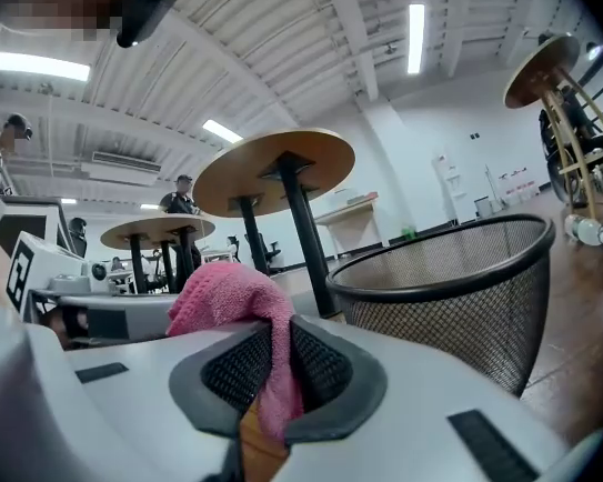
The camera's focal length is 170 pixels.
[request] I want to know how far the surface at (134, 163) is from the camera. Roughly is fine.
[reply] About 2.06 m
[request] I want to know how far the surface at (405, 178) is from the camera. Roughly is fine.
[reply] About 2.54 m
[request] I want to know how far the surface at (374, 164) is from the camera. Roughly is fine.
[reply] About 2.89 m
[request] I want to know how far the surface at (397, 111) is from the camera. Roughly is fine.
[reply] About 2.60 m
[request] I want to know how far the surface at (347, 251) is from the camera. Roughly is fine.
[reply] About 3.26 m
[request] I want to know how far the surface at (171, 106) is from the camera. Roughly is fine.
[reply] About 1.67 m
